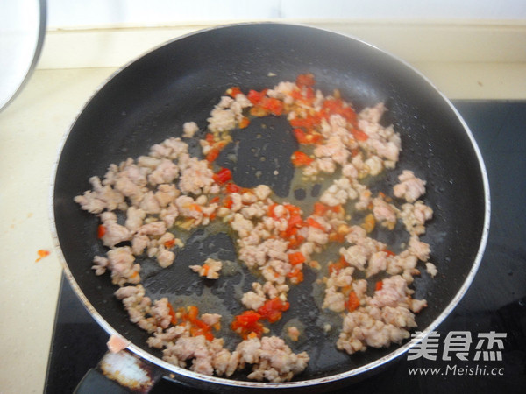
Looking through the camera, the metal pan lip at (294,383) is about 15.1in away.
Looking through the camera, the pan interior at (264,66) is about 21.8in away.
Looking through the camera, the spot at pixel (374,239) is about 19.1in away.
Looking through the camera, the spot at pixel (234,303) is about 18.1in away.
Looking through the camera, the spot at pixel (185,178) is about 19.8in away.
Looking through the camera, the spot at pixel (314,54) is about 21.4in away.
